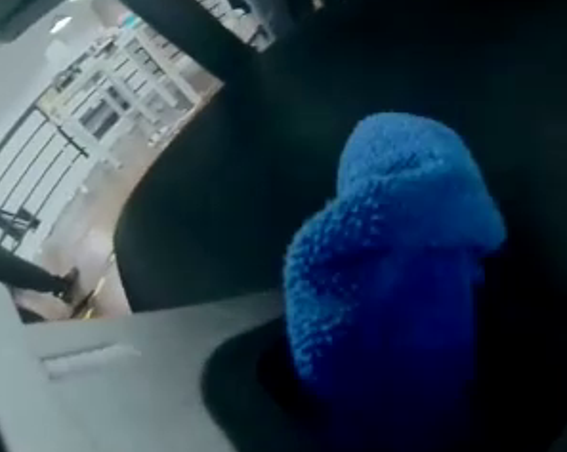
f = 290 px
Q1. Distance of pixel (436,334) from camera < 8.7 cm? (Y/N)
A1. Y

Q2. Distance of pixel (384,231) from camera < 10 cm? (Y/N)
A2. Y

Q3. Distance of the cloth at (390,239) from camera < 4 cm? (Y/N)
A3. N

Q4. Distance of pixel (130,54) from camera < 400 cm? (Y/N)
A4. Y

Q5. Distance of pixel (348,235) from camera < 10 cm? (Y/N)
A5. Y

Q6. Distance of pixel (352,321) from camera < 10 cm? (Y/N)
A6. Y

